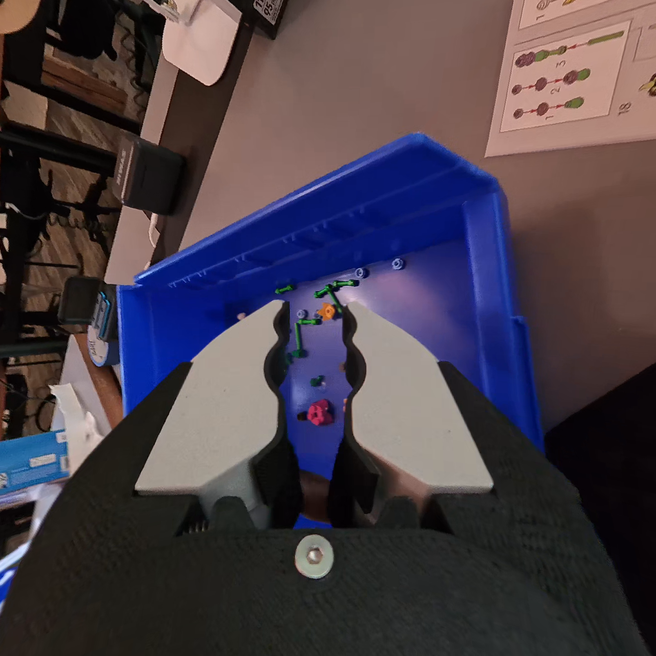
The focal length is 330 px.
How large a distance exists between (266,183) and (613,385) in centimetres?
29.8

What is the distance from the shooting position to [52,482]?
1.622ft

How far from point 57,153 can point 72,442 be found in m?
1.155

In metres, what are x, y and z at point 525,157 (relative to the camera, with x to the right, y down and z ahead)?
(0.109, -0.094, 0.185)

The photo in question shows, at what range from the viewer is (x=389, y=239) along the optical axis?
0.201 meters

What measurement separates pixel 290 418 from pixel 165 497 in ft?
0.796

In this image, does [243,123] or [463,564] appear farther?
[243,123]

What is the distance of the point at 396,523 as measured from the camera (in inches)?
2.22

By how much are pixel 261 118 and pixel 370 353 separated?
12.28 inches

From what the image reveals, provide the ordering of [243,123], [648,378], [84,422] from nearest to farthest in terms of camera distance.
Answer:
[648,378], [243,123], [84,422]

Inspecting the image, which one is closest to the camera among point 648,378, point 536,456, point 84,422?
point 536,456

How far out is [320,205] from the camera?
158 mm

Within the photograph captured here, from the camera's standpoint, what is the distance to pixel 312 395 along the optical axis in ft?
0.923

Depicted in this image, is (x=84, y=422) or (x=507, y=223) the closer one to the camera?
(x=507, y=223)

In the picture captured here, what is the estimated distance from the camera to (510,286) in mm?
149

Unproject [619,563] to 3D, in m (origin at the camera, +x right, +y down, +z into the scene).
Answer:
(0.131, 0.106, 0.152)

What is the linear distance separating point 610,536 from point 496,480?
147 millimetres

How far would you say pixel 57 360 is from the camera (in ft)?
10.257

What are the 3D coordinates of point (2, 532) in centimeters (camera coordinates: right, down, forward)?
(-297.4, 186.1, 290.5)

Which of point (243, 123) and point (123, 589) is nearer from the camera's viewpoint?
point (123, 589)

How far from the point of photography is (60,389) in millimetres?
577

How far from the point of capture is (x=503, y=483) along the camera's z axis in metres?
0.064

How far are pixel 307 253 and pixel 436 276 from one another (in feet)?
0.278
